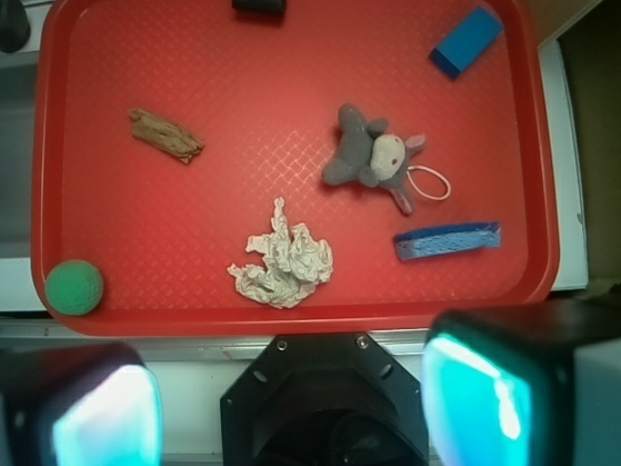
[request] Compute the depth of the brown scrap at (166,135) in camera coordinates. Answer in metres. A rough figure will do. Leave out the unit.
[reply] 0.27
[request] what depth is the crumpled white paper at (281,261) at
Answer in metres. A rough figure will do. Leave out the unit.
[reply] 0.27
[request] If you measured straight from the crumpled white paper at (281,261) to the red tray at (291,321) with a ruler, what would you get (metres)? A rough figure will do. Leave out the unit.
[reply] 0.04
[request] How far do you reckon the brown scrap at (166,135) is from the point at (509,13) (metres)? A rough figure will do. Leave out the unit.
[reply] 0.31
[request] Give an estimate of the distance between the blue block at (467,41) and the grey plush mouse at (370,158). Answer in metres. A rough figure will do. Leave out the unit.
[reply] 0.14
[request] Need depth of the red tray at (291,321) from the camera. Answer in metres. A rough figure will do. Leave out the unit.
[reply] 0.26
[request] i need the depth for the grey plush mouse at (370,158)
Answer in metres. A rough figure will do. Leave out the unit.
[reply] 0.26
